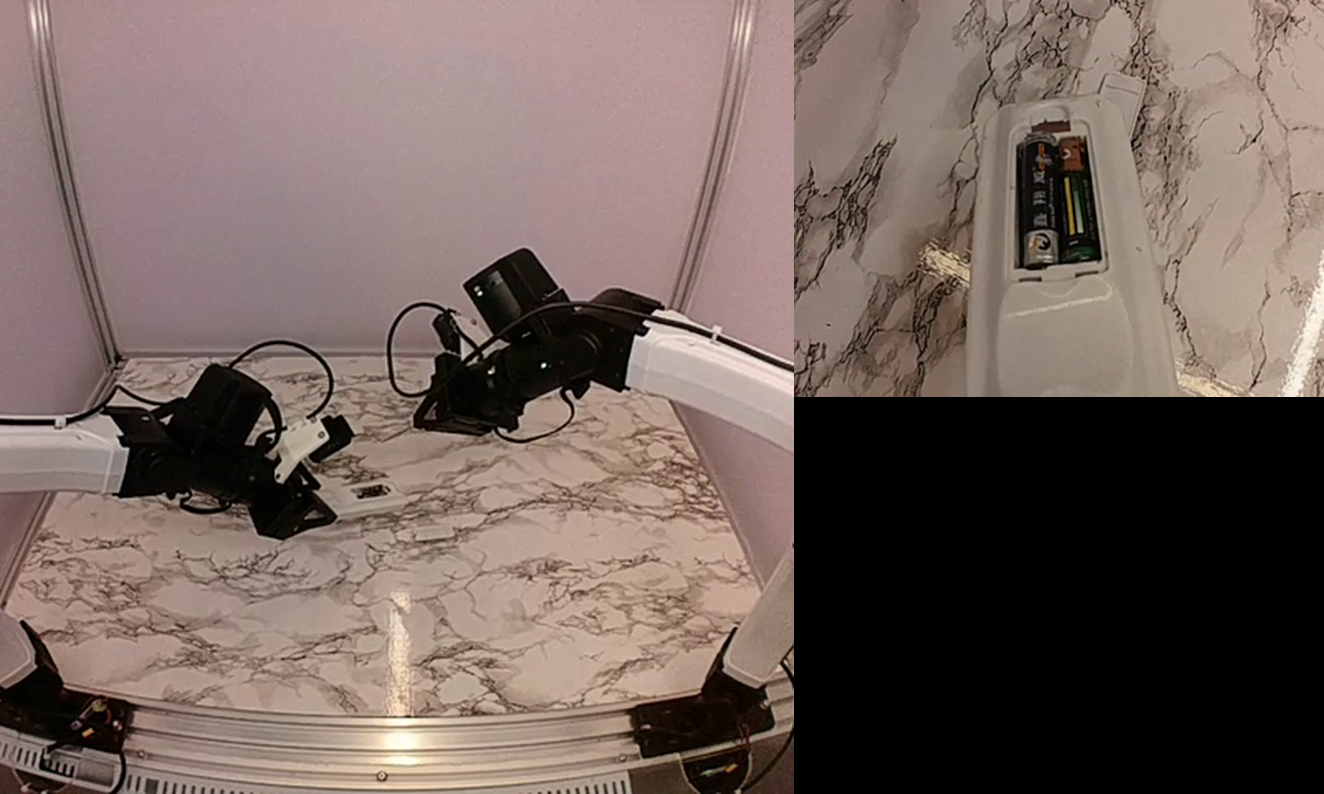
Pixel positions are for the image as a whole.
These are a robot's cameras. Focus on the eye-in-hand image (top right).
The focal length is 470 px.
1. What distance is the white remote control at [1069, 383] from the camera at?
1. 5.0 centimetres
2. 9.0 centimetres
2
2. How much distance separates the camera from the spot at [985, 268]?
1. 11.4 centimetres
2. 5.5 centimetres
1
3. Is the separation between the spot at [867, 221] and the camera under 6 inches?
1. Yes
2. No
2
